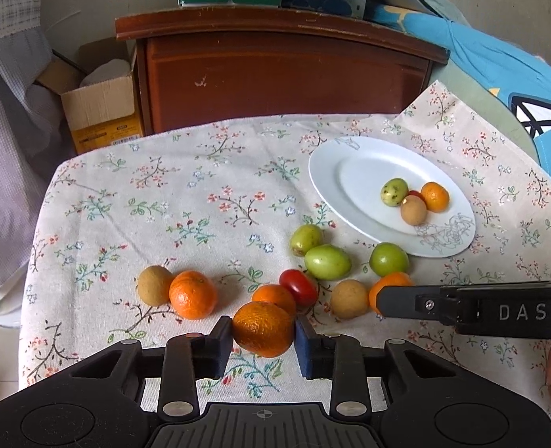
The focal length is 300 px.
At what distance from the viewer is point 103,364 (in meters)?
0.075

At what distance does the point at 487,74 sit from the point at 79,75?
794 millimetres

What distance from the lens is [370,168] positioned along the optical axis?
0.344 m

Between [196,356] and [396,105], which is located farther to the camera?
[396,105]

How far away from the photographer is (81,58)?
51.9cm

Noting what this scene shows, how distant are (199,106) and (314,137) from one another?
0.153 metres

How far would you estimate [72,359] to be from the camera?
0.148 meters

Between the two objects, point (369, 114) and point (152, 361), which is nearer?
point (152, 361)

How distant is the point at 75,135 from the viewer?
1.348ft

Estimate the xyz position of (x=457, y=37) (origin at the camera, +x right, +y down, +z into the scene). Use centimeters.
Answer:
(30.3, -32.0, 35.2)

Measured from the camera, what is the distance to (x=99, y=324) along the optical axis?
0.565 feet

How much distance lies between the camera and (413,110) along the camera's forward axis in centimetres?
43.9

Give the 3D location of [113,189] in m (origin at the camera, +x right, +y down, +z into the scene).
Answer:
(-0.170, -0.040, 0.277)

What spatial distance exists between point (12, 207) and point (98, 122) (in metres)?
0.201

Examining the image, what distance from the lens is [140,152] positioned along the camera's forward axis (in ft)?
1.064

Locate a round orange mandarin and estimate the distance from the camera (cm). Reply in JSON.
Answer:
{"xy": [263, 328], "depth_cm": 13.1}

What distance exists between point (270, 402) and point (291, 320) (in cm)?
6.2

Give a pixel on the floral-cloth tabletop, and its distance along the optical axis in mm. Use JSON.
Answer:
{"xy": [194, 199], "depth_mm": 278}

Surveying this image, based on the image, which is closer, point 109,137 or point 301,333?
point 301,333
